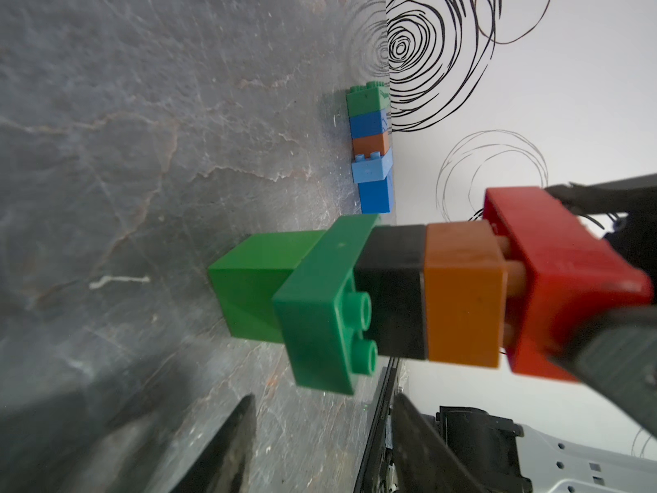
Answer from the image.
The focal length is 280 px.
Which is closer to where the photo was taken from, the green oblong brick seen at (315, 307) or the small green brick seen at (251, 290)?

The green oblong brick is in front.

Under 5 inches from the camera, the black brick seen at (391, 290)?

yes

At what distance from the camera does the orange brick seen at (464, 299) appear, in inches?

The depth is 2.9 inches.

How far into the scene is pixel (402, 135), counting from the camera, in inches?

Maybe 23.2 inches.

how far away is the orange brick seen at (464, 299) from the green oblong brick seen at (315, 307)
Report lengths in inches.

Looks like 1.5 inches.

